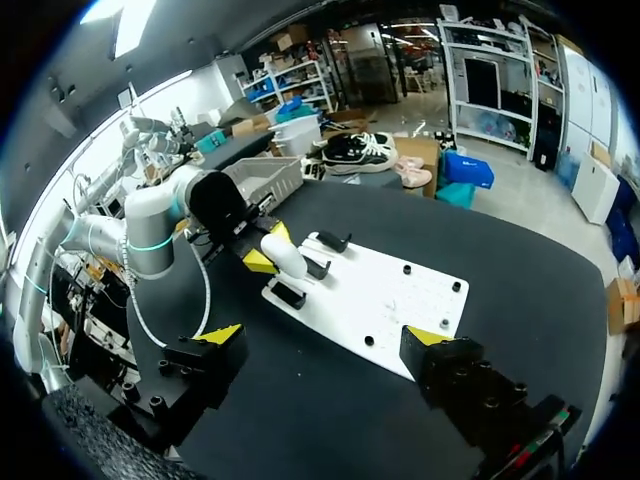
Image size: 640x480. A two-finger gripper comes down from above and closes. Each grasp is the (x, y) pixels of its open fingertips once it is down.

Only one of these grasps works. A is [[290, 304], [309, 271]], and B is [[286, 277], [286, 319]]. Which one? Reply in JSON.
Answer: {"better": "B", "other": "blocked"}

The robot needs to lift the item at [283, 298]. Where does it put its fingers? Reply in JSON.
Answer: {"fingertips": [[283, 310], [299, 288]]}

